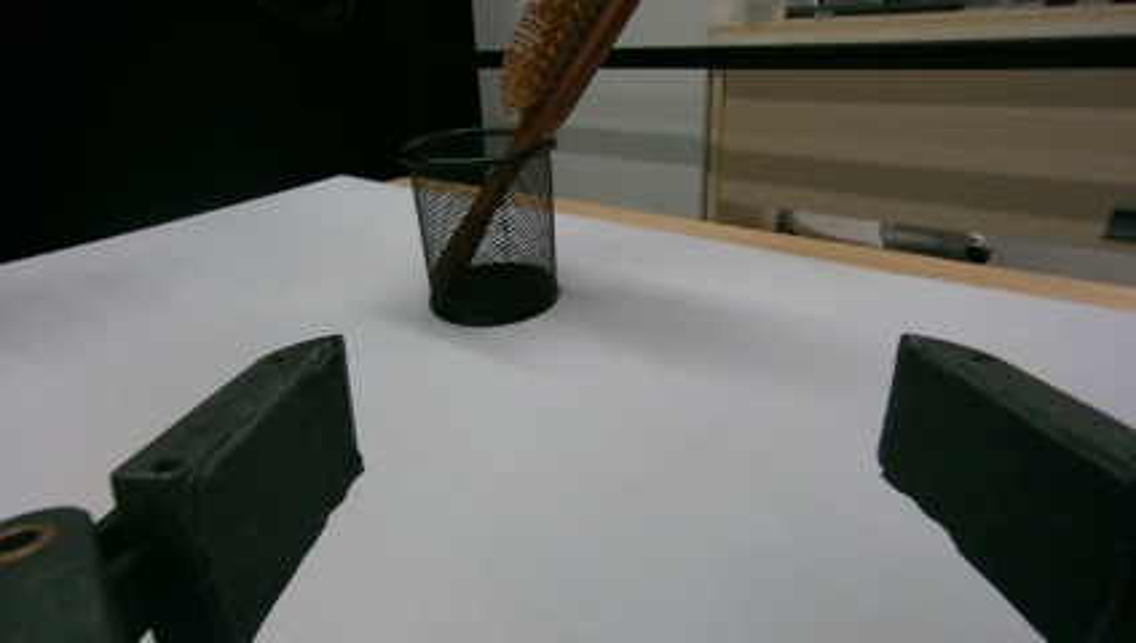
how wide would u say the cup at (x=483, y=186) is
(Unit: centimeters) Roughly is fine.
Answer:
7
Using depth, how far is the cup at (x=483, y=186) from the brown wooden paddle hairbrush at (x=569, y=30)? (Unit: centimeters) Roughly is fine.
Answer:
9
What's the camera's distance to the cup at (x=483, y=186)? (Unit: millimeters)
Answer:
303
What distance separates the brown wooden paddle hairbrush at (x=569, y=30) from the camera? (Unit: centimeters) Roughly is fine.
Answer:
28
